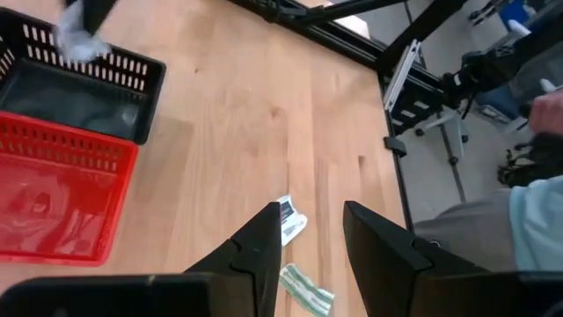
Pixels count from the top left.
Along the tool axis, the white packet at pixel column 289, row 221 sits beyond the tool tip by 0.228 m.
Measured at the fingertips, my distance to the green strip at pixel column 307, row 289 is 0.274 m.
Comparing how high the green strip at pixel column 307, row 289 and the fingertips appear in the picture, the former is lower.
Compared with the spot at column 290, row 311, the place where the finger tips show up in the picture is higher.
